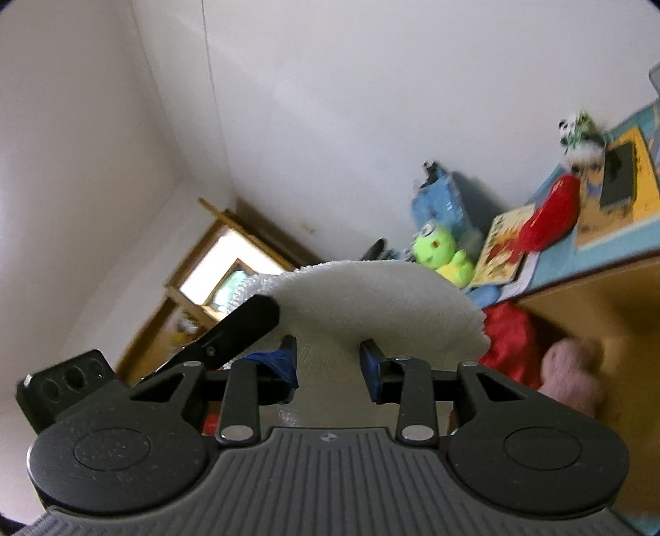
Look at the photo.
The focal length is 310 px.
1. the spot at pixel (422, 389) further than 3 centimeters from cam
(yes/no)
yes
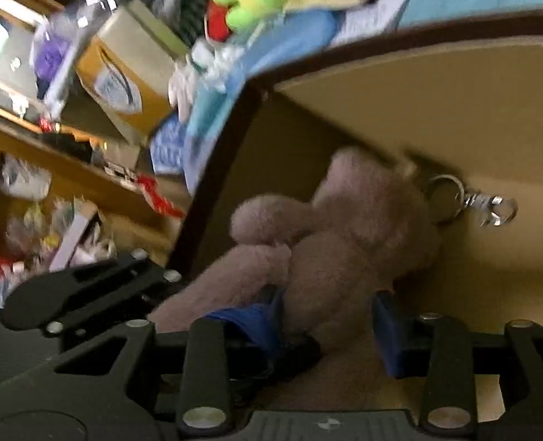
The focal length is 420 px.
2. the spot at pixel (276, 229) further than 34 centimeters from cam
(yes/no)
no
